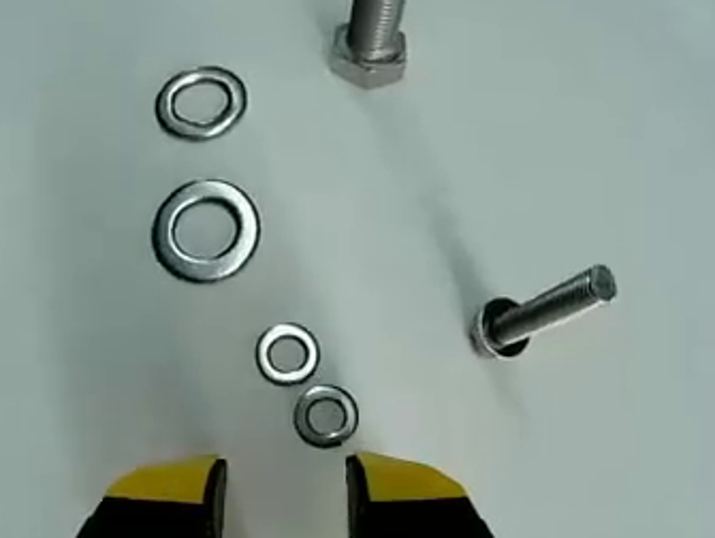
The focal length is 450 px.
[INFO] depth reading for pixel [235, 276]: 5.5 inches
[INFO] depth of pixel [340, 317]: 5.5 inches
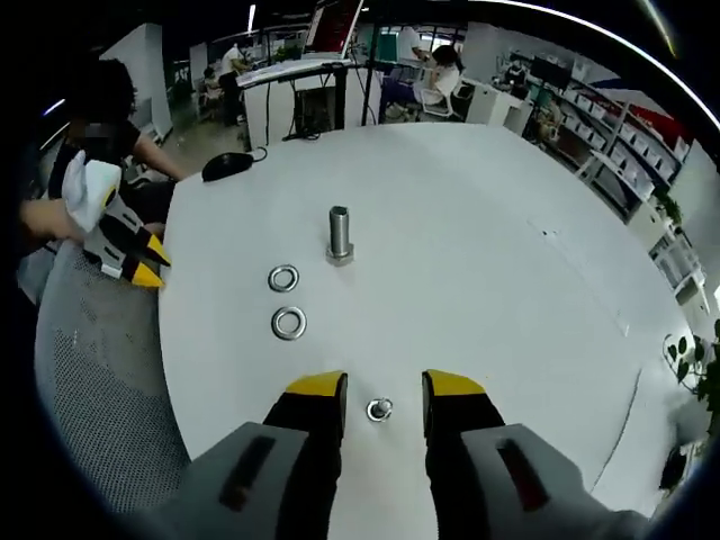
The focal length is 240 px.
[INFO] depth reading for pixel [413, 116]: 83.7 inches
[INFO] depth of pixel [325, 199]: 13.3 inches
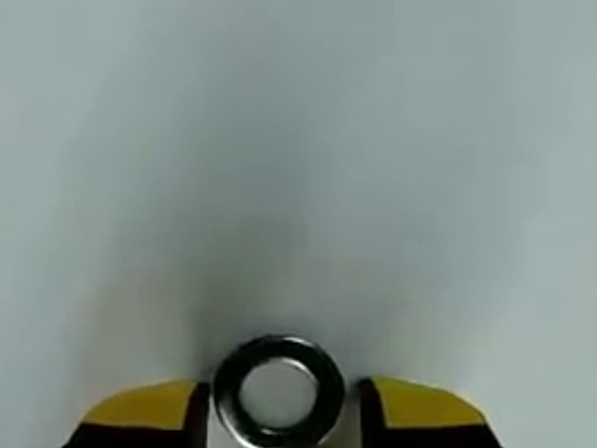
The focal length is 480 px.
[INFO] depth reading for pixel [228, 399]: 4.9 inches
[INFO] depth of pixel [203, 221]: 5.1 inches
